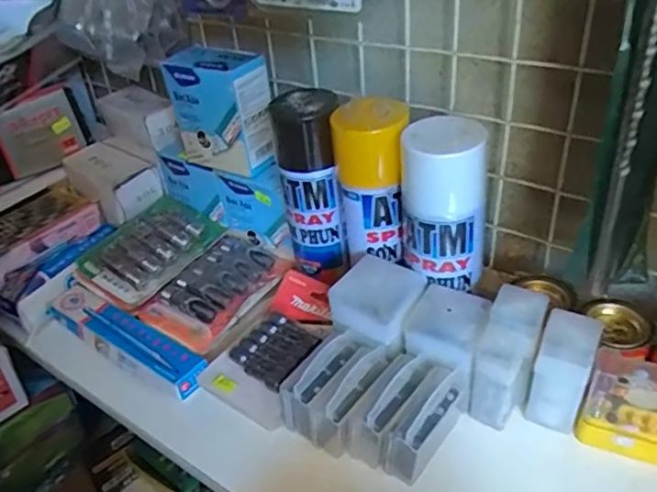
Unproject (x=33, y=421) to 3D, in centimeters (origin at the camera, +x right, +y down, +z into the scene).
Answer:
(-30.6, 18.2, 60.7)

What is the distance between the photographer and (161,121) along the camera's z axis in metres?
0.675

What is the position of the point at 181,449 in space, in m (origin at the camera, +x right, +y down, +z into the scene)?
(-0.124, 0.171, 0.494)

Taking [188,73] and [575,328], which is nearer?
[575,328]

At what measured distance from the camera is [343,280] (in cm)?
48.3

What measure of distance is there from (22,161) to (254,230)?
303 mm

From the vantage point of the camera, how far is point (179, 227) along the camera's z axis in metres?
0.635

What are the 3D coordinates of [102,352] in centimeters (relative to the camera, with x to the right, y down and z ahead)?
(-21.7, 10.3, 56.3)

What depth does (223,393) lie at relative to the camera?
500 millimetres

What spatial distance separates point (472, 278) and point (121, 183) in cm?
40.1

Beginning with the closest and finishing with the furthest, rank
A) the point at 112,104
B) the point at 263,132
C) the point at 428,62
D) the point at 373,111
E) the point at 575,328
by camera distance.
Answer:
the point at 575,328 < the point at 373,111 < the point at 428,62 < the point at 263,132 < the point at 112,104

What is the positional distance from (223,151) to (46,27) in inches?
10.26

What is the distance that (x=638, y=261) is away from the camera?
412 mm

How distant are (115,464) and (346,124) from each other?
21.37 inches

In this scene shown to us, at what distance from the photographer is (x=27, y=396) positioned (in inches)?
23.45

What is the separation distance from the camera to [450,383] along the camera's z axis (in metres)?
0.424

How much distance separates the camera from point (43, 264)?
24.84 inches

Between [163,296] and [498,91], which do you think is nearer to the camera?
[498,91]

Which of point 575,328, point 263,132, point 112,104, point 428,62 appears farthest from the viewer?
point 112,104

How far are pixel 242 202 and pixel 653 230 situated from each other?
1.269 ft

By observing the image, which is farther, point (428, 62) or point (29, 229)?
point (29, 229)

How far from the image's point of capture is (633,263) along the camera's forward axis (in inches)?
16.26

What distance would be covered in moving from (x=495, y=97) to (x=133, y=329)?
0.397 meters
